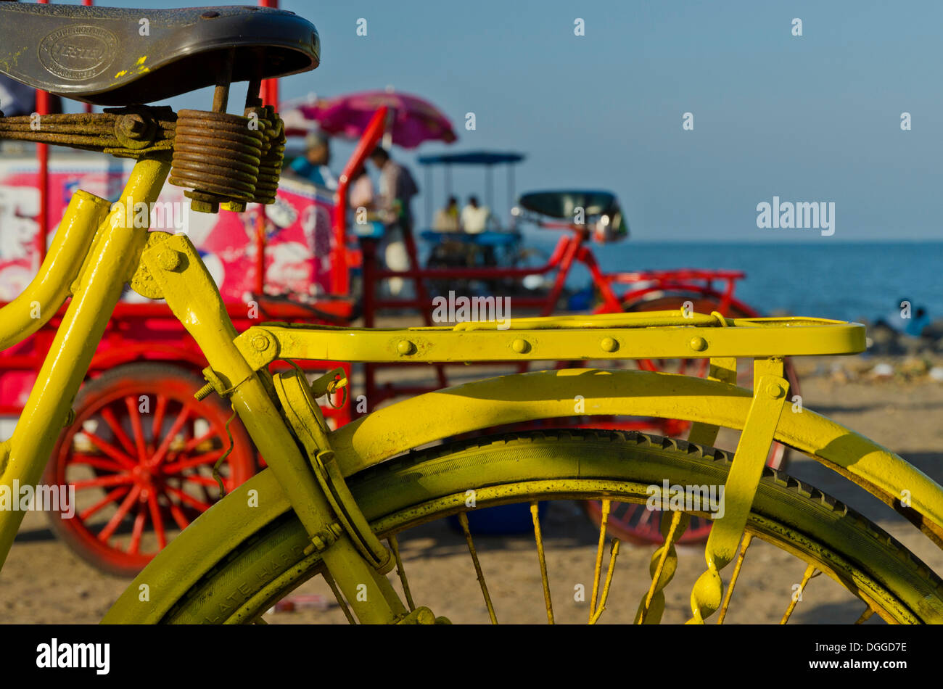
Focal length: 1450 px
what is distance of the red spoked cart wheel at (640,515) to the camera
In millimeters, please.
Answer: 4040
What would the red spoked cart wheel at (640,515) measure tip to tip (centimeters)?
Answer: 70.0
